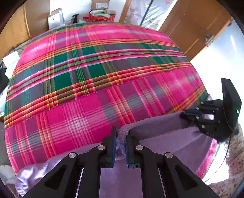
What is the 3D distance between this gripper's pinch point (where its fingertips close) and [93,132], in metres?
0.051

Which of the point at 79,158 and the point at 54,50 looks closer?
the point at 79,158

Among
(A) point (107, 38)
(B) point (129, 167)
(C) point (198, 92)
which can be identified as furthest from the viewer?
(C) point (198, 92)

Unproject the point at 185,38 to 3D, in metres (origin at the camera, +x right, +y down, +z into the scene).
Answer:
(0.841, -0.876, 0.772)

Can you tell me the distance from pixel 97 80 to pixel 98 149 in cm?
14.3

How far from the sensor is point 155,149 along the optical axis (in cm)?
12.0

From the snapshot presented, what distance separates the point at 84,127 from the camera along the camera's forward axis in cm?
14.7

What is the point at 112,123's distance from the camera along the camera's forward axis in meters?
0.162

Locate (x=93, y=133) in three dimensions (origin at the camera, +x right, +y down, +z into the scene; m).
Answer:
(-0.048, 0.049, 0.147)

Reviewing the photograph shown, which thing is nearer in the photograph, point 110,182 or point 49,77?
point 110,182

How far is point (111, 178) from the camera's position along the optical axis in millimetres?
108

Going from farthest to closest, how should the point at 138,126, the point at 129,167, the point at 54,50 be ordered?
the point at 54,50
the point at 138,126
the point at 129,167

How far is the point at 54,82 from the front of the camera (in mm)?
155

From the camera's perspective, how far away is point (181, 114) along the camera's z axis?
19.1 centimetres

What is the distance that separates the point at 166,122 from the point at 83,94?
0.163m

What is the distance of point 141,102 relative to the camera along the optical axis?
0.631 feet

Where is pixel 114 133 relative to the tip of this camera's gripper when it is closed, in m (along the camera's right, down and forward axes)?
(-0.008, -0.003, -0.029)

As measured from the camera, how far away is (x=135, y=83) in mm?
205

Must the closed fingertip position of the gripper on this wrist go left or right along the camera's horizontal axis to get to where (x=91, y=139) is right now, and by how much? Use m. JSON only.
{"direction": "left", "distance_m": 0.050}

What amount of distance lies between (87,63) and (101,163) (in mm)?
202

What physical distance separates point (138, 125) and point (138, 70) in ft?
0.484

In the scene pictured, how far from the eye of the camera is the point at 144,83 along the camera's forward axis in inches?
8.37

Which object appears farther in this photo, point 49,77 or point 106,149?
point 49,77

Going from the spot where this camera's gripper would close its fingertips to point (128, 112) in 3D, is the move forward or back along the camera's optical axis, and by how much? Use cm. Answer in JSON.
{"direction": "forward", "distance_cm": 4.7}

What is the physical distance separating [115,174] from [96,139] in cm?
6.6

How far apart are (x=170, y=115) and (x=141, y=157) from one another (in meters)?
0.136

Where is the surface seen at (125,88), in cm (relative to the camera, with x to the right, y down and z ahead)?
(0.9, -3.4, 19.3)
